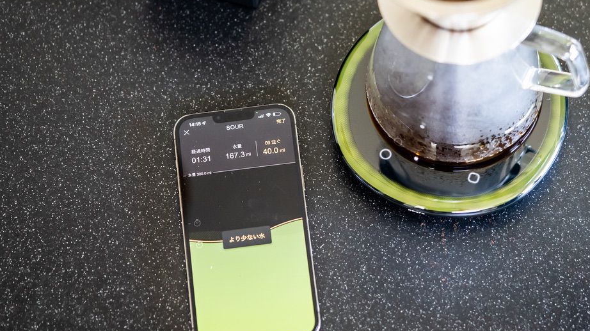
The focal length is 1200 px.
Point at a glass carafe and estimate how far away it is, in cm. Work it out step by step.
Location: (468, 97)
Edge pixels: (372, 112), (587, 77)
Size in pixels = √((587 - 372)² + (112 - 77)²) = 218 px
True size ≈ 12.2 cm
Depth = focal length × true size / size in pixels = 1200 × 12.2 / 218 = 67.2 cm
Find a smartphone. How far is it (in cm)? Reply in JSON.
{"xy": [245, 229], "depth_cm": 71.0}
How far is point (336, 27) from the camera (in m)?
0.77
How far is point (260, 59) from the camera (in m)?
0.76
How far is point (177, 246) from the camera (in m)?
0.71
